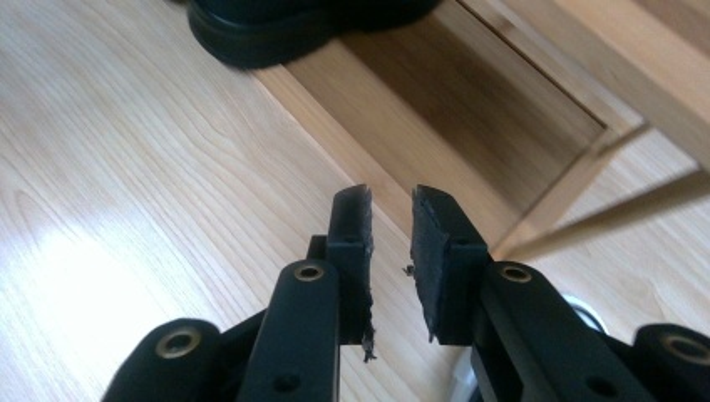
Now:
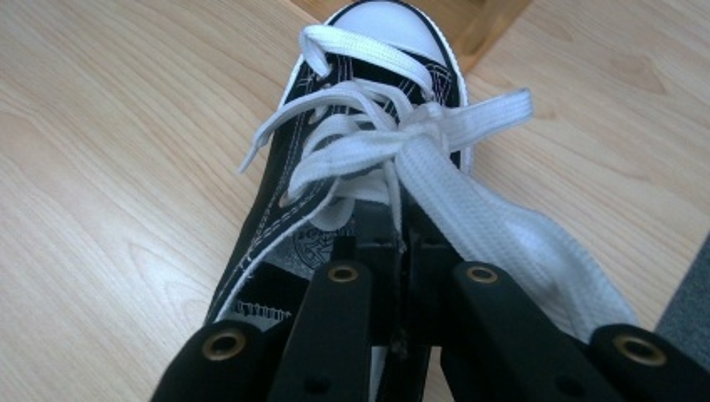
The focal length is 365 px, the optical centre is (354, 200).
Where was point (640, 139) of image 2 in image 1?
hidden
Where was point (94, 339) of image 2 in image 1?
out of view
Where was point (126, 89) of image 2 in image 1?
[196, 251]
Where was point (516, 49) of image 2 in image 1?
[544, 259]
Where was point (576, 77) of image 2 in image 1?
[592, 293]
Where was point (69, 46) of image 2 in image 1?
[148, 197]
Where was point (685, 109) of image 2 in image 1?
hidden
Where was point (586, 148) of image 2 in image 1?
hidden
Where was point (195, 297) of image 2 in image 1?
out of view
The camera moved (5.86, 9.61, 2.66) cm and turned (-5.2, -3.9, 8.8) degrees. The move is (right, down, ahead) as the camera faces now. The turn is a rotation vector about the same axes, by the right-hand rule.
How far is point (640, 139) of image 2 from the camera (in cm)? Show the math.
Same point in image 1: hidden, so can't triangulate
Depth by eye ≈ 22.4 cm
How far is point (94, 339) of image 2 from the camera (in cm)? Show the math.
Same point in image 1: out of view, so can't triangulate
Depth by eye ≈ 18.7 cm
